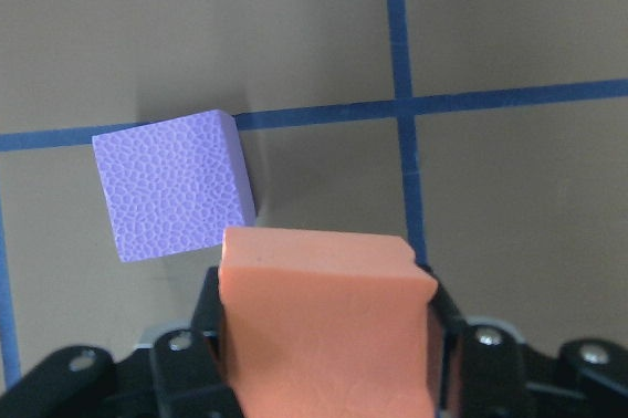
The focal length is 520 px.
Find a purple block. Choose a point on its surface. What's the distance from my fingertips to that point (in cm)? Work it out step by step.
Where the fingertips would meet: at (320, 291), depth ≈ 15.9 cm
Purple block: at (175, 181), depth ≈ 23.4 cm
Ahead = object depth − fingertip depth = 23.4 − 15.9 = 7.5 cm
Right of the fingertips ≈ -6.0 cm
Down from the fingertips ≈ -3.2 cm
Straight-line distance = √(ahead² + right² + down²) = √(7.5² + (-6.0)² + (-3.2)²) = 10.1 cm
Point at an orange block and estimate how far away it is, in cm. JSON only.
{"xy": [324, 323], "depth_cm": 13.0}
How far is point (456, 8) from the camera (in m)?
0.284
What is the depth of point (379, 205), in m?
0.291
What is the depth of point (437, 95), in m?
0.287
